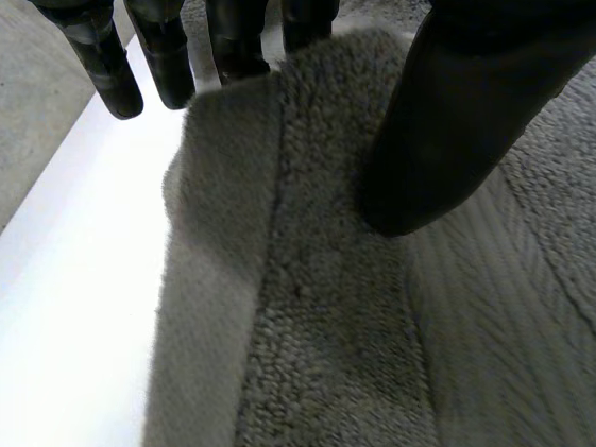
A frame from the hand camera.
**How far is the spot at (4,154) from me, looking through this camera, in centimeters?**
About 51.2 cm.

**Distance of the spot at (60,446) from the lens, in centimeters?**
About 24.4 cm.

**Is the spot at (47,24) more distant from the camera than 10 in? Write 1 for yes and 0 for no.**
1

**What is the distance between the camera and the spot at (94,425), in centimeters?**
About 23.4 cm.

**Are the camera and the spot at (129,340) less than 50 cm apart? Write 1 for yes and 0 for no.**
1

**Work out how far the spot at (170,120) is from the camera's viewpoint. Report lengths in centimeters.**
About 37.2 cm.

